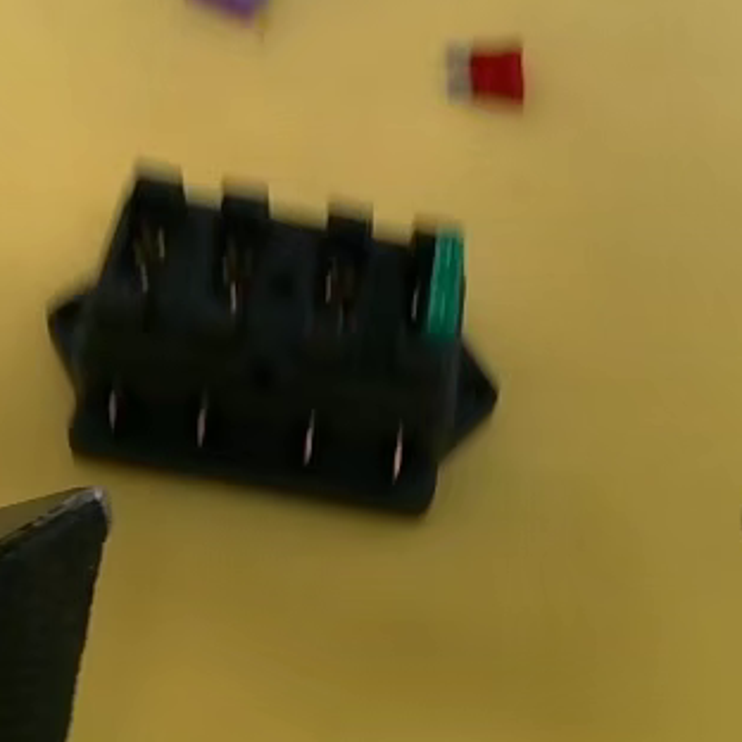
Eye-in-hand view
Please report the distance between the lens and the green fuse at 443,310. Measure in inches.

That's 5.9 inches.

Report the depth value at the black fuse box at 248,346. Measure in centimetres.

I'd estimate 15.1 centimetres.

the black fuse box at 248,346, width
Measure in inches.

1.8 inches

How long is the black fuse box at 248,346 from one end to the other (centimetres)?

I make the black fuse box at 248,346 about 8.2 centimetres.

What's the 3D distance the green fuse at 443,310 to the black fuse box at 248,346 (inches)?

Roughly 1.3 inches.

